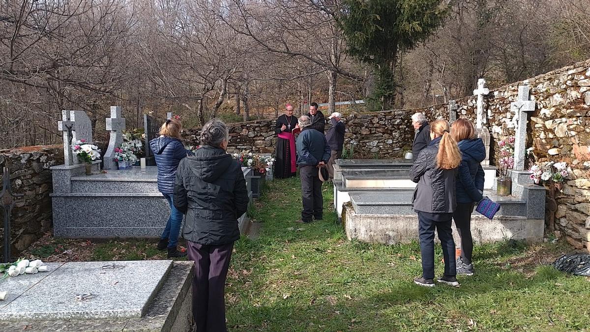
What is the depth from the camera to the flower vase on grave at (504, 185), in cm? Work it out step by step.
Edges: (503, 176), (503, 196)
Actual size parallel to the image plane ≈ 27.5 cm
Size in the image = 196 - 176 = 20 px
Focal length ≈ 430 px
Depth = focal length * actual size / size in the image = 430 * 27.5 / 20 = 591.2 cm
